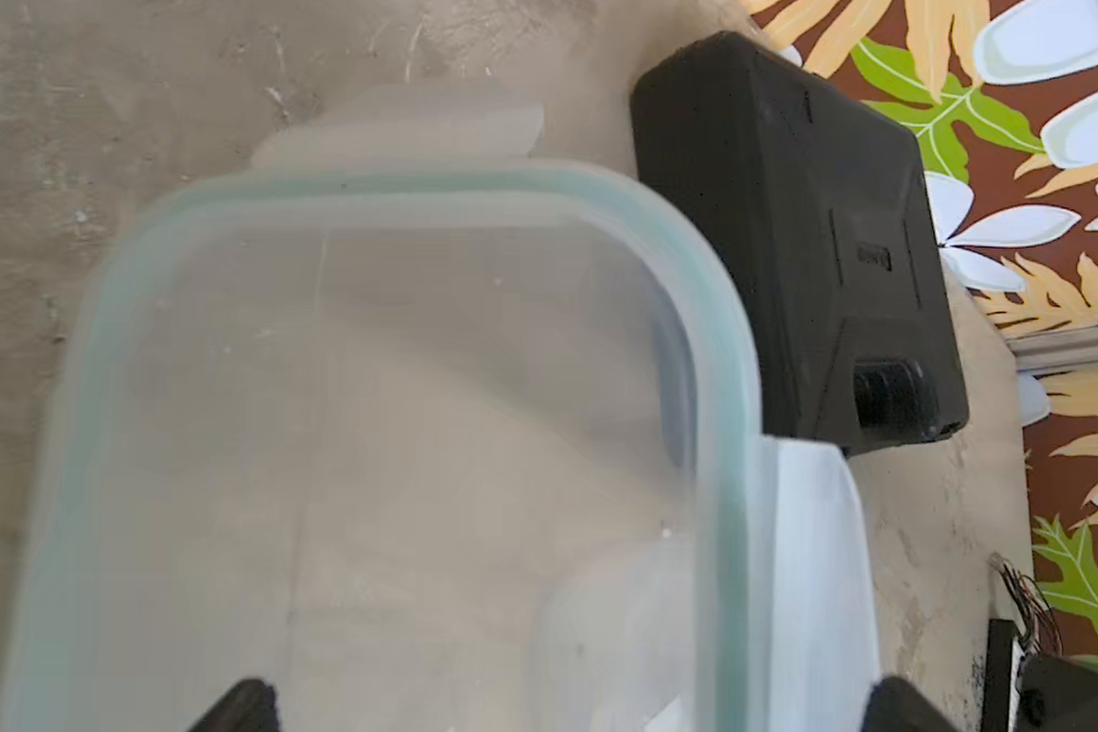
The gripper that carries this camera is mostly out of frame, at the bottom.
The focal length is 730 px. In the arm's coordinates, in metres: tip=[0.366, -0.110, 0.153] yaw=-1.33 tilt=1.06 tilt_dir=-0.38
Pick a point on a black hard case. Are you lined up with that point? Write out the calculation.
Black hard case: at (811, 255)
Going straight down, the gripper lands at: (189, 650)
Offset right in the image ≈ 0.221 m
Offset up in the image ≈ 0.145 m
Image right, in the arm's axes = (cos(yaw), sin(yaw)) = (cos(-1.33), sin(-1.33)) = (0.238, -0.971)
Image up, in the arm's axes = (-sin(yaw), cos(yaw)) = (0.971, 0.238)
Move = offset right * image right + offset up * image up = 0.221 * (0.238, -0.971) + 0.145 * (0.971, 0.238) = (0.193, -0.180) m
Goal = tip + move = (0.366, -0.110) + (0.193, -0.180) = (0.559, -0.290) m
Length of the move = sqrt(0.193^2 + (-0.180)^2) = 0.264 m
Lined up (within 0.02 m)? 0.264 >= 0.02, so no
